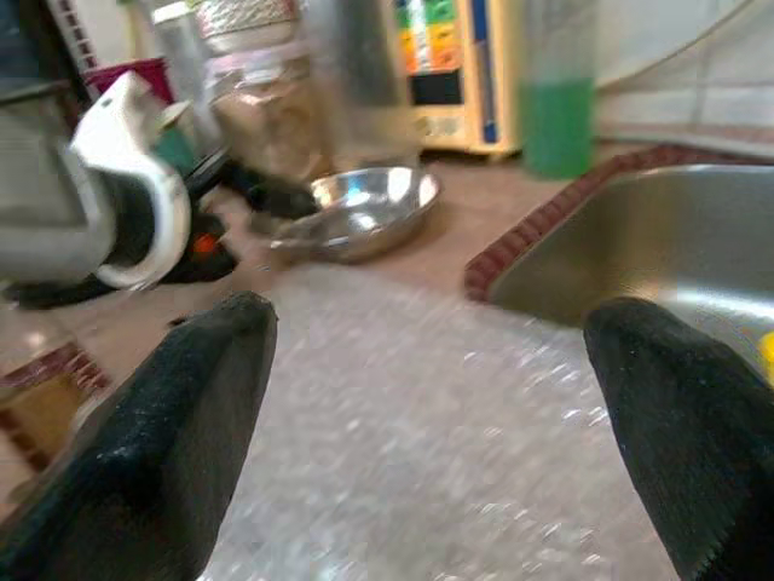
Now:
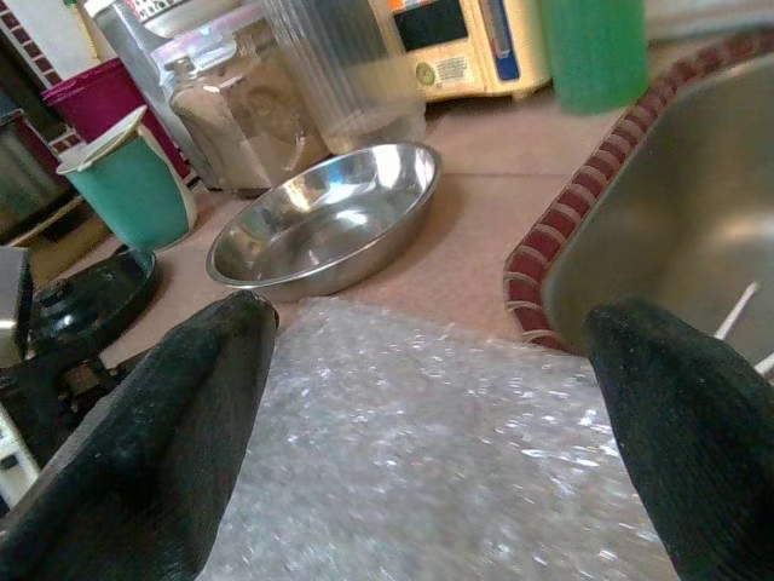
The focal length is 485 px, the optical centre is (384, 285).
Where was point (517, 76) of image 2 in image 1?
[495, 141]
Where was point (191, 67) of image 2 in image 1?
[238, 79]
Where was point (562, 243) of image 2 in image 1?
[511, 260]
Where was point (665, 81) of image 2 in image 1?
[604, 168]
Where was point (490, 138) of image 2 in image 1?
[468, 184]
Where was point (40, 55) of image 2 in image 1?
[85, 39]
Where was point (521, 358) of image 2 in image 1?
[472, 308]
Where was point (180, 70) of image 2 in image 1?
[228, 80]
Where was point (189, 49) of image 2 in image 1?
[241, 65]
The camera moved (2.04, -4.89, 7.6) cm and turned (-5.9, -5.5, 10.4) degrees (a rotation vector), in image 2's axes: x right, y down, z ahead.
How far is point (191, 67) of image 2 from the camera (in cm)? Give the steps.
In image 1: (238, 79)
Lens distortion: small
Without the rotation = (238, 79) rotated by (5.9, 5.5, -10.4) degrees = (242, 51)
Parallax in x = 242 - 191 = 51 px
Pixels from centre = 242 - 384 = -142 px
Depth = (focal length * move right - pixels from centre * move ahead) / parallax = (485 * 2.04 - (-142) * 7.6) / 51 = (989.4 - (-1079.2)) / 51 = 2068.6 / 51 = 40.6 cm
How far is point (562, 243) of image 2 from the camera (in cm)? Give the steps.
In image 1: (511, 260)
Lens distortion: small
Without the rotation = (511, 260) rotated by (5.9, 5.5, -10.4) degrees = (552, 180)
Parallax in y = 180 - 243 = -63 px
Pixels from centre = 180 - 285 = -105 px
Depth = (focal length * move down - pixels from centre * move ahead) / parallax = (485 * (-4.89) - (-105) * 7.6) / (-63) = (-2371.65 - (-798)) / (-63) = -1573.65 / (-63) = 25.0 cm
